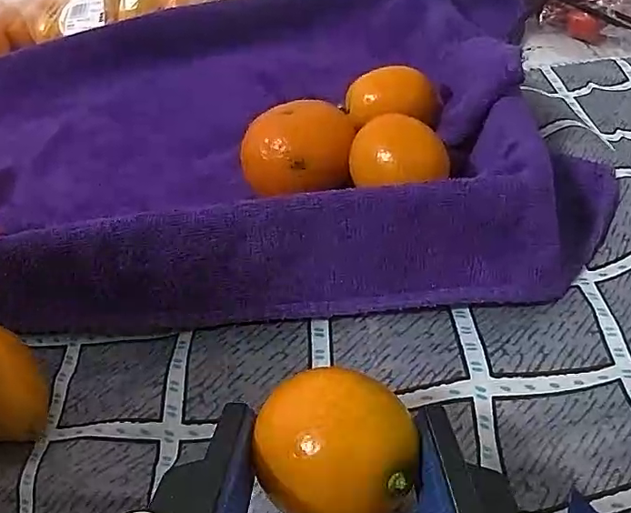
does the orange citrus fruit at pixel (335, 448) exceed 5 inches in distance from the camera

no

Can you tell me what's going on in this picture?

A gripper and several orange citrus fruits are seen over a grey grid-patterned cloth, with three of the fruits resting on purple fabric.

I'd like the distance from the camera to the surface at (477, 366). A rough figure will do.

~6 inches

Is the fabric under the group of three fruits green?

No, that fabric is purple.

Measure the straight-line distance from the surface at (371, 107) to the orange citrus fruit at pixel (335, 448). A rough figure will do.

~6 inches

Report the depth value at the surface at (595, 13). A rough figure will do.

~11 inches

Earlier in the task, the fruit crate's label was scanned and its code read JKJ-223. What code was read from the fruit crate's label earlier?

JKJ-223

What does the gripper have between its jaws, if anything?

It has a round orange citrus fruit between its jaws.

